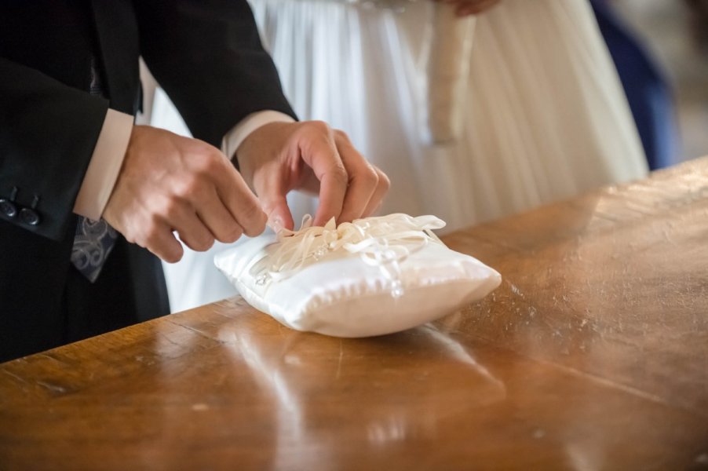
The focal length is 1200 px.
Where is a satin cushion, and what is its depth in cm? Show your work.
Pixel: (358, 289)
Edge pixels: (231, 282), (492, 289)
Size in pixels = √((492 − 231)² + (289 − 282)²) = 261 px
Real size ≈ 17.3 cm
Distance from the camera = focal length × real size ÷ size in pixels = 1200 × 17.3 ÷ 261 = 79.5 cm
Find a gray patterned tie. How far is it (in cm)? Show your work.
Pixel: (89, 229)
Edge pixels: (90, 281), (95, 60)
Size in pixels = √((95 − 90)² + (281 − 60)²) = 221 px
Real size ≈ 18.9 cm
Distance from the camera = focal length × real size ÷ size in pixels = 1200 × 18.9 ÷ 221 = 102.6 cm
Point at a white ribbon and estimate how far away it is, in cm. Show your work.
Pixel: (353, 240)
Edge pixels: (254, 261), (444, 224)
Size in pixels = √((444 − 254)² + (261 − 224)²) = 194 px
Real size ≈ 13.8 cm
Distance from the camera = focal length × real size ÷ size in pixels = 1200 × 13.8 ÷ 194 = 85.4 cm
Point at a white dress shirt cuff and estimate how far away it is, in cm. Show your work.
Pixel: (104, 165)
Edge pixels: (85, 217), (122, 113)
Size in pixels = √((122 − 85)² + (217 − 113)²) = 110 px
Real size ≈ 7.9 cm
Distance from the camera = focal length × real size ÷ size in pixels = 1200 × 7.9 ÷ 110 = 86.2 cm
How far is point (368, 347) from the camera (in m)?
0.806
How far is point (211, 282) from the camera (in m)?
1.331
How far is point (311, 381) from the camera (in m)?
0.762
